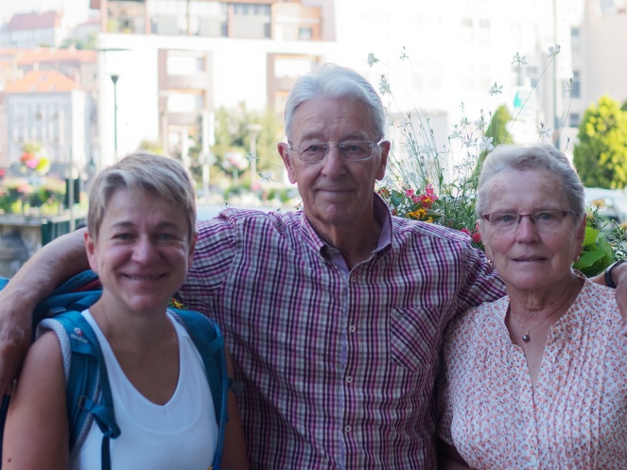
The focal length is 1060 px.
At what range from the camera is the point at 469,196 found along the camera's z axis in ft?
13.0

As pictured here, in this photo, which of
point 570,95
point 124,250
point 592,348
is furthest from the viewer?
point 570,95

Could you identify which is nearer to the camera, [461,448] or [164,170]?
[164,170]

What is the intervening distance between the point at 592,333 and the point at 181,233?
42.4 inches

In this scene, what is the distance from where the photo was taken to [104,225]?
2.26m

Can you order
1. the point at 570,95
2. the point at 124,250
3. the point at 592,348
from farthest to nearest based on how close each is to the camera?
the point at 570,95 > the point at 592,348 > the point at 124,250

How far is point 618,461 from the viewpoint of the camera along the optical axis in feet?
8.32

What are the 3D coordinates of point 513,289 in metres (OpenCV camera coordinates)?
(0.52, 0.14, 2.77)

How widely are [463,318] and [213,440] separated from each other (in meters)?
0.93

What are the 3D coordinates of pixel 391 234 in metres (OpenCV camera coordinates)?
(0.22, 0.00, 2.94)

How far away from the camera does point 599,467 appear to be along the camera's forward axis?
253cm

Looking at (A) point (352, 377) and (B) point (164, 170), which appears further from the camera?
(A) point (352, 377)

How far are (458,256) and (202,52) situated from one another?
3079 inches

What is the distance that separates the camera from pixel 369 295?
2.85 m

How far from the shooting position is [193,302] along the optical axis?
288 cm

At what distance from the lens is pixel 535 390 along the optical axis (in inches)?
104

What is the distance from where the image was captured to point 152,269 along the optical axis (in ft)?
7.31

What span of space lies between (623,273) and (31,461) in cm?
160

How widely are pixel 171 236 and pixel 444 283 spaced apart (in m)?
0.96

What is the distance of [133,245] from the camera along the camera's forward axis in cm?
223

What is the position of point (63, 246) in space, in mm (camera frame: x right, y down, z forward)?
(-600, 28, 2575)

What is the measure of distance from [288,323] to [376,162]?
0.50 m

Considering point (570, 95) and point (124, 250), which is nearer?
point (124, 250)
